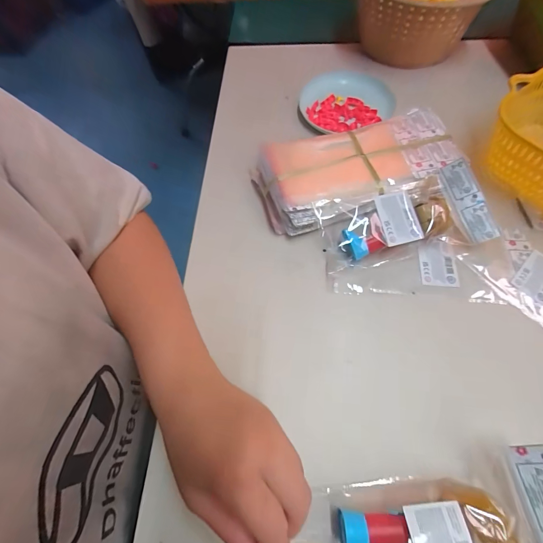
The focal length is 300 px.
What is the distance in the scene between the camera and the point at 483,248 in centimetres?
34.4

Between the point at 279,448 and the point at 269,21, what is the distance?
34.82 inches

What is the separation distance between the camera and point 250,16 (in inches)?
27.38

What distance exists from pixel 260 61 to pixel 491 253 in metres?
0.541

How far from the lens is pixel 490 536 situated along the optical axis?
216mm

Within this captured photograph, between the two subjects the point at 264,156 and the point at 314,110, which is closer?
the point at 264,156

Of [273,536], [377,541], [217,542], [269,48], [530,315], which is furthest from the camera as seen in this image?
[269,48]

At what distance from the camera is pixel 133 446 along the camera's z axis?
282 millimetres

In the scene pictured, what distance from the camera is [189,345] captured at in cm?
26.8

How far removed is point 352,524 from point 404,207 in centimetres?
29.5

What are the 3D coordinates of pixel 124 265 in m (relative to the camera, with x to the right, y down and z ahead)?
(-0.136, -0.008, 0.288)

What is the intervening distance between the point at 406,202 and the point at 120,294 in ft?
1.017

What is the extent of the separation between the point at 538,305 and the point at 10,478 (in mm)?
453

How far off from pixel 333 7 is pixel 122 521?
90.1 centimetres

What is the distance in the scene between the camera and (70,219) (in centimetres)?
25.6

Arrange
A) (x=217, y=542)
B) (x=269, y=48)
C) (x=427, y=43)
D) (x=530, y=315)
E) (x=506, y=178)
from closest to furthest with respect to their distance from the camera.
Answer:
(x=217, y=542), (x=530, y=315), (x=506, y=178), (x=427, y=43), (x=269, y=48)

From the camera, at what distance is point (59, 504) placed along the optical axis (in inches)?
7.92

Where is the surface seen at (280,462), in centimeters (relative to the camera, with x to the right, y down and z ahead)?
(0.7, 12.6, 21.2)

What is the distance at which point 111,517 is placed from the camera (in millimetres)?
250

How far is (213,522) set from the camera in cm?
21.6

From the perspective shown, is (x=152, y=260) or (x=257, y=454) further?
(x=152, y=260)

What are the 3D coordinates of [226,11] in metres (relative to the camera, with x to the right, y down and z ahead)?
(-0.111, -0.652, 0.714)

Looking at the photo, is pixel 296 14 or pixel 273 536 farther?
pixel 296 14
